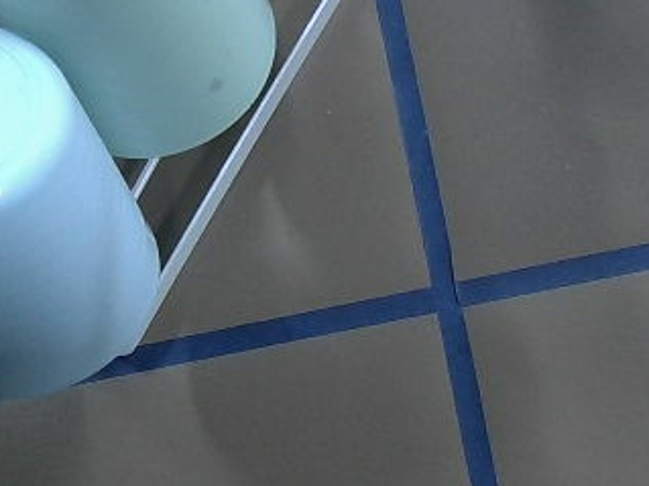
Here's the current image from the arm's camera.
- Give me the range from the camera to the surface at 601,312.
- 33.8 cm
- Could you work out the distance between the surface at 438,21 and the surface at 202,45?
- 13.2 cm
- Judging from the image, how far is the surface at 426,478 from the surface at 601,312?
- 8.8 cm
